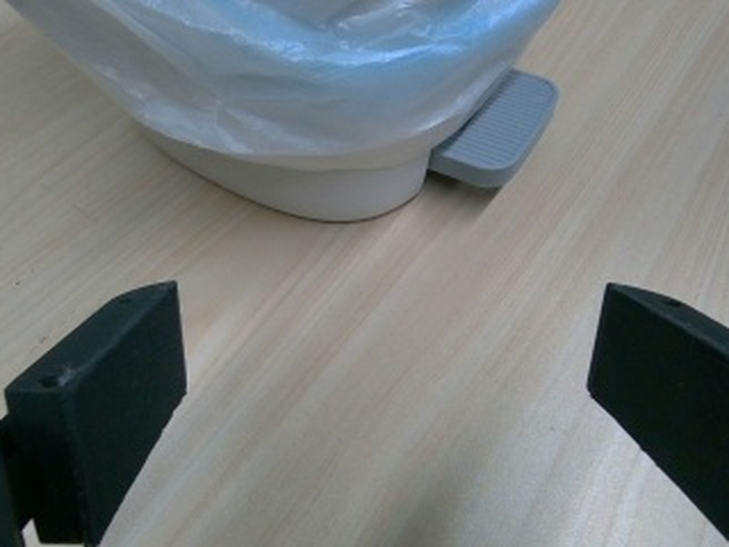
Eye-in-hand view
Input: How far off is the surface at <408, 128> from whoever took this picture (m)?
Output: 0.167
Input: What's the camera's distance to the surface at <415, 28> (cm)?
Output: 14.1
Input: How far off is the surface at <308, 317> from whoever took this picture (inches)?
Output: 7.7
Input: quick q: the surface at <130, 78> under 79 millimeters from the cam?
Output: No.
